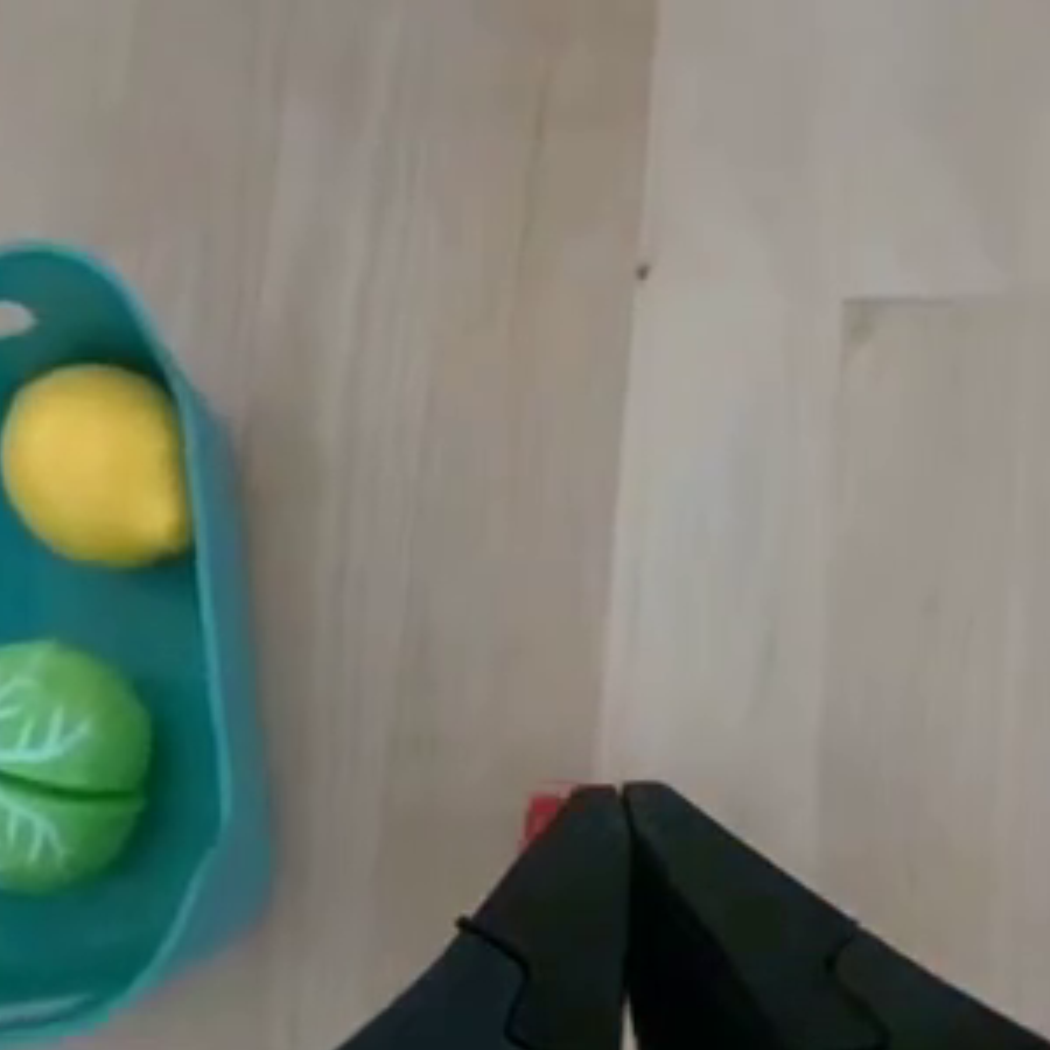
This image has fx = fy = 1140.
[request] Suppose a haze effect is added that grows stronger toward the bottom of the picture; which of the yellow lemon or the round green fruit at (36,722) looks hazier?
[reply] The round green fruit.
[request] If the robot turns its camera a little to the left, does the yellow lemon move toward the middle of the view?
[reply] Yes.
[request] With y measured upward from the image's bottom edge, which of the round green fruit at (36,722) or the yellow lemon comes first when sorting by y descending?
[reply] The yellow lemon.
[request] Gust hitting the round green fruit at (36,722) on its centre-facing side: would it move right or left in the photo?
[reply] Left.
